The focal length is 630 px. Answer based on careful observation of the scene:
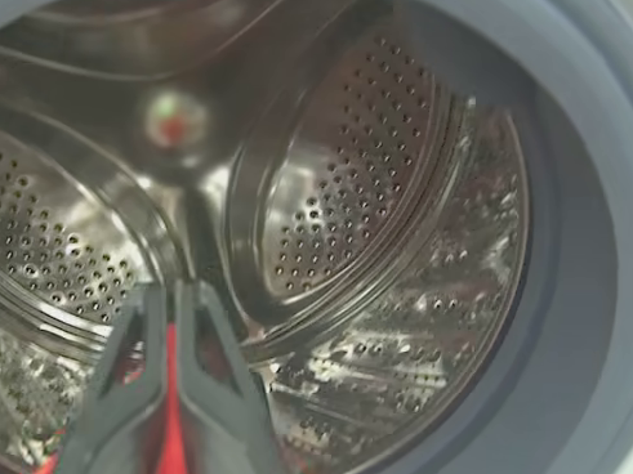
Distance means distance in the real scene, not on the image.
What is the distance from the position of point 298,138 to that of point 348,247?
0.132 m

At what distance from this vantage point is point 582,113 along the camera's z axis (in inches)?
8.26

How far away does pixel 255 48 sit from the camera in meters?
0.564

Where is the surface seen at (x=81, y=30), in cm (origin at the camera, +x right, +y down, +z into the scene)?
(-19.5, -17.5, 51.1)

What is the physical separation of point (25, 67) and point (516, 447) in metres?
0.468

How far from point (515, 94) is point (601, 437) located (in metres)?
0.138

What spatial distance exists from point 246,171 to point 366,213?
136 millimetres

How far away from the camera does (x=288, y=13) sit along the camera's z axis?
21.94 inches

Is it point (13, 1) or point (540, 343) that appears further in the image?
point (540, 343)

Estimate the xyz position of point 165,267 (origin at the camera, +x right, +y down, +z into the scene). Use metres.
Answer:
(-0.148, 0.030, 0.610)

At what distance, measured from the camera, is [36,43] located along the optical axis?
0.508 meters

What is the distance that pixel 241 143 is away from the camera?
0.601 m

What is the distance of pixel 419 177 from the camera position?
66.5 centimetres

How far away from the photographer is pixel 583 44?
7.83 inches

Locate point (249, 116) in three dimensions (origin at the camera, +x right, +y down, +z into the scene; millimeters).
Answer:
(-63, -111, 592)

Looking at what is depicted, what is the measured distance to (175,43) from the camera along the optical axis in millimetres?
539

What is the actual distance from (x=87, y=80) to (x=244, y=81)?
0.459ft

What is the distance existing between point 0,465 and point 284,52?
1.347 ft

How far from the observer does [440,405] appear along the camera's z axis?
0.355 meters
